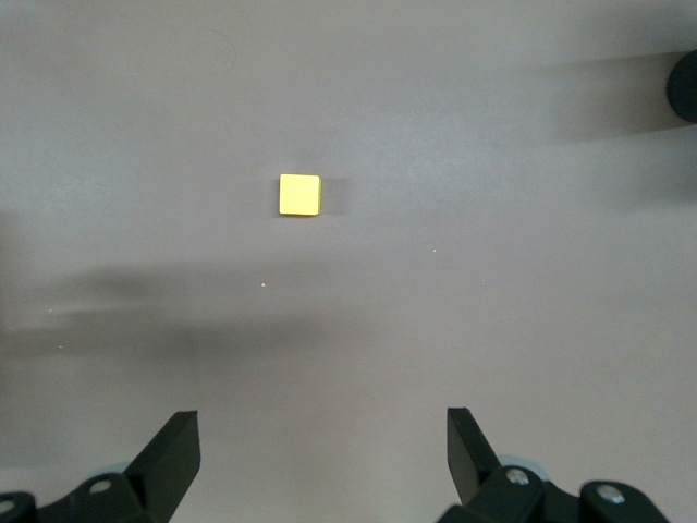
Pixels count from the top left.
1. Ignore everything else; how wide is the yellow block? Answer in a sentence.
Edge to edge, the yellow block spans 5 cm.
